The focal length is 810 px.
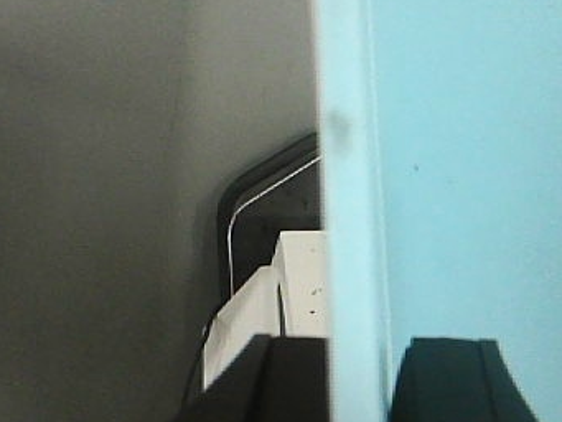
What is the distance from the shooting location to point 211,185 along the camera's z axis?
108.7cm

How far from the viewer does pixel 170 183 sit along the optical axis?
1.045m

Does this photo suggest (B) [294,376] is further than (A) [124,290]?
No

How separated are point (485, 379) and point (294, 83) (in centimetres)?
107.4

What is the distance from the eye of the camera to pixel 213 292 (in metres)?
1.106

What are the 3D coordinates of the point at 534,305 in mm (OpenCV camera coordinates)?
(61, 23, 192)

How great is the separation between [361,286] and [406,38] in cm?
11.8

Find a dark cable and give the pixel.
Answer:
(192, 375)

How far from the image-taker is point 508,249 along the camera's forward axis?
19.4cm

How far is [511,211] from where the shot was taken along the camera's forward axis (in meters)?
0.194

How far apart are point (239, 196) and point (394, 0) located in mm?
867

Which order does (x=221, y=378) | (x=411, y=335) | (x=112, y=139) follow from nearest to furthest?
(x=221, y=378), (x=411, y=335), (x=112, y=139)

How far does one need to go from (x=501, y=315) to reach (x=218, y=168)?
2.984 ft

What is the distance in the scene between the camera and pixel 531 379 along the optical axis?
0.197m

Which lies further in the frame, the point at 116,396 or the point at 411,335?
the point at 116,396

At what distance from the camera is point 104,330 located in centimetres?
107.6

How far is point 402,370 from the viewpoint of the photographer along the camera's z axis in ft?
0.348

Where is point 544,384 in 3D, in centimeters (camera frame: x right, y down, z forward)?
(6.5, 4.3, 19.7)
